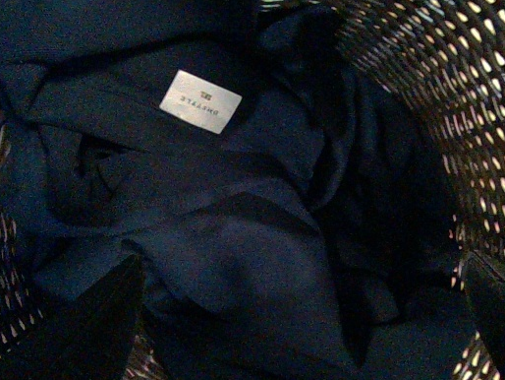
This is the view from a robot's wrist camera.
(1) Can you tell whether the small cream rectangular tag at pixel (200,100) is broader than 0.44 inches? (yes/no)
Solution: Yes.
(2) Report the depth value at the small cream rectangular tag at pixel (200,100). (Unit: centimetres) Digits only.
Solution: 20.9
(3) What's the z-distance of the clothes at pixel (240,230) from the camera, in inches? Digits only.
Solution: 8.0
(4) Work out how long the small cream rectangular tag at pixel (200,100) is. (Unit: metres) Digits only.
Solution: 0.037
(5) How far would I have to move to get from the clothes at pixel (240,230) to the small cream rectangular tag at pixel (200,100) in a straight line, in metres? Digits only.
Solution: 0.072
